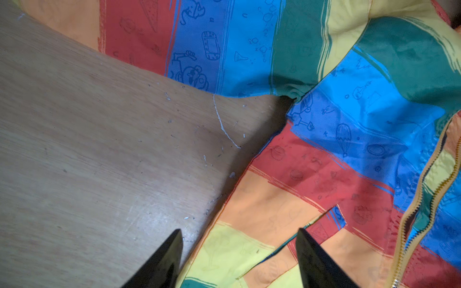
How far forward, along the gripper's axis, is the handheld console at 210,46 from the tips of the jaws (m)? About 0.129 metres.
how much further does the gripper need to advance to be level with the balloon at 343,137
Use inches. About 4.2 inches.
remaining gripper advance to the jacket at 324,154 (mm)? About 96 millimetres.
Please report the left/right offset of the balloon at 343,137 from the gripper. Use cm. Right: 13.0 centimetres.
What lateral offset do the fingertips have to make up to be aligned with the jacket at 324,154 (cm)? Right: 10.5 centimetres.
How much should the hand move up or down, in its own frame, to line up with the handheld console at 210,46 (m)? Up: 0.097 metres.
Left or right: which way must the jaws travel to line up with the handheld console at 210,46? Left.
